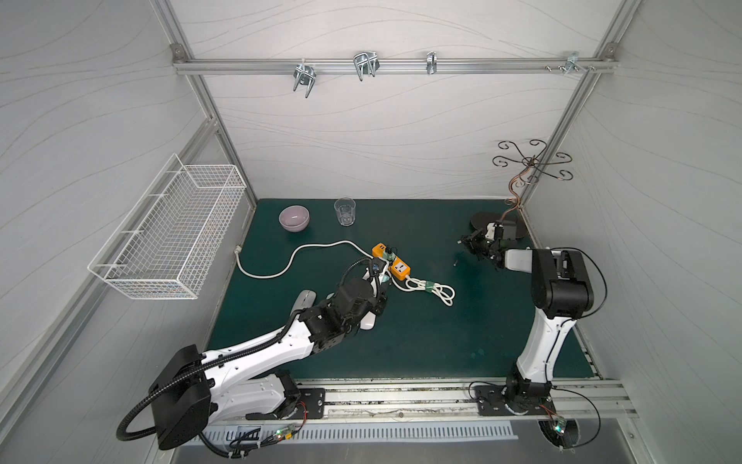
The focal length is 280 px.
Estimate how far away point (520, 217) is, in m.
1.189
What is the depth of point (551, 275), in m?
0.569
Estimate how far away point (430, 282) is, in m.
0.964
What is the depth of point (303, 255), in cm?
106.1
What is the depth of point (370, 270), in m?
0.619
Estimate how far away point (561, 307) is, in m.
0.554
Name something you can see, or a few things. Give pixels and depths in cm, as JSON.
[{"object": "clear glass cup", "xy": [345, 207], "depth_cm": 115.9}, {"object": "pink bowl", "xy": [294, 218], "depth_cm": 113.0}]
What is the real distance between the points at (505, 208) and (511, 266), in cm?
37.1
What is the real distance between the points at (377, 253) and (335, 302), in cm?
45.6
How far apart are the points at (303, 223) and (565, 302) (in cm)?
85.2
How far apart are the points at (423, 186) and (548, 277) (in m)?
0.733
